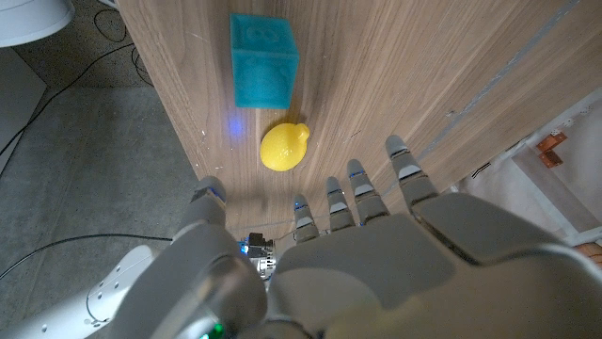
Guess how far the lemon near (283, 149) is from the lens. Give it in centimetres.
Somewhere near 28.9 centimetres.
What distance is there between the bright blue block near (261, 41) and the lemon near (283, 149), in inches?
Looks like 5.2 inches.
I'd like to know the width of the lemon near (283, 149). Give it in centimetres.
It's about 6.5 centimetres across.
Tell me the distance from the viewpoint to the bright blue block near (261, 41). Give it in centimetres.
It's about 17.5 centimetres away.
